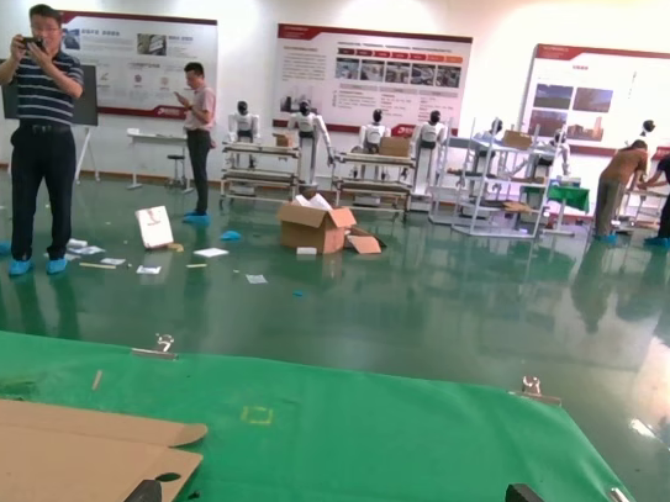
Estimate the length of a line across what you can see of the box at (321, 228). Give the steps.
Real span ~ 58.6 cm
Edges: (281, 225), (344, 231)
Span in the image = sqrt((344 - 281)**2 + (231 - 225)**2) = 63 px
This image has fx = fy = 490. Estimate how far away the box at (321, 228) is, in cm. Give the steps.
Distance from the camera = focal length * real span / span in the image = 490 * 58.6 / 63 = 455.8 cm
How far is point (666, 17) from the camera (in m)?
4.541
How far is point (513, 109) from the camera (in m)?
5.053
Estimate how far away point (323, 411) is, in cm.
65.5
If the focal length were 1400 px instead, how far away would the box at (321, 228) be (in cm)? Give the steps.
Distance from the camera = focal length * real span / span in the image = 1400 * 58.6 / 63 = 1302.2 cm
